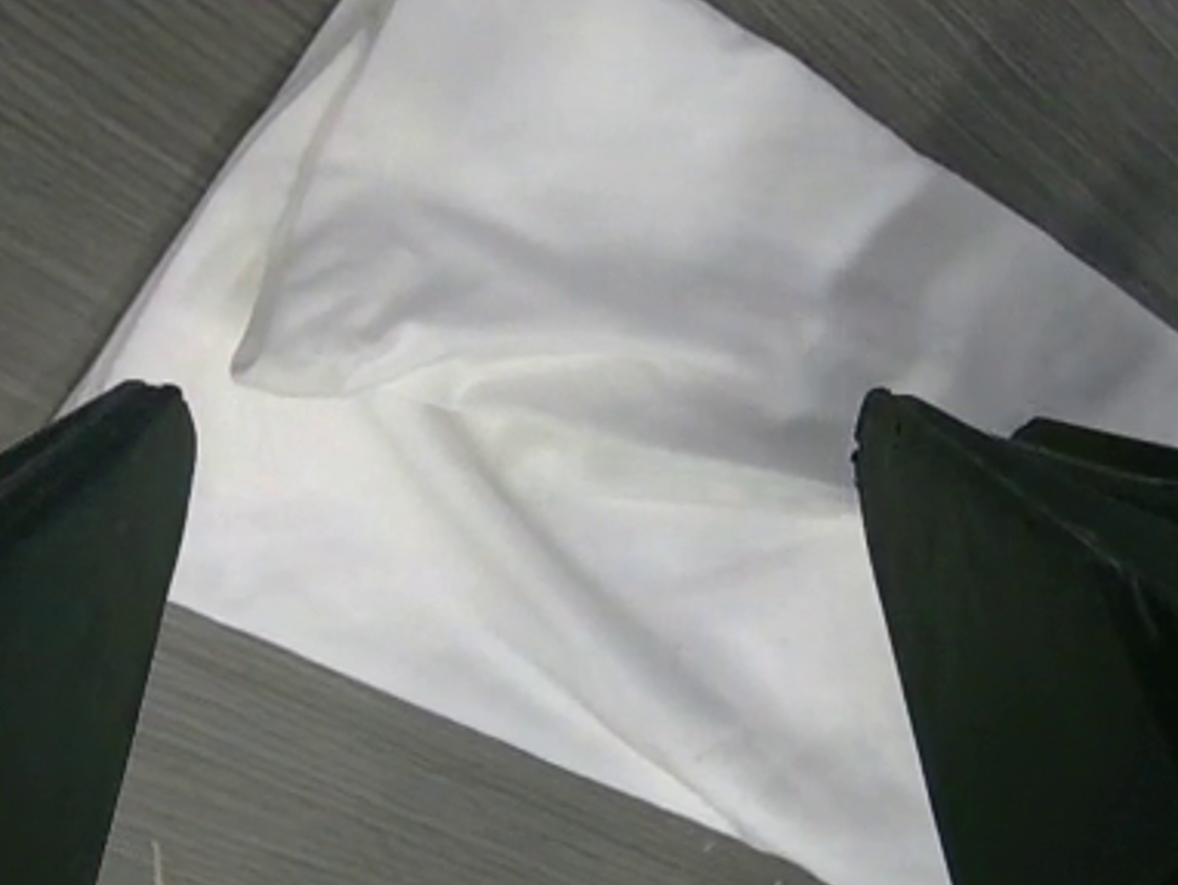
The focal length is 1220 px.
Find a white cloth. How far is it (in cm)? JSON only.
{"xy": [528, 316], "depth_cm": 31.7}
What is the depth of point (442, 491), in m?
0.32
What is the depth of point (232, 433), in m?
0.30
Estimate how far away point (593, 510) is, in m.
0.34
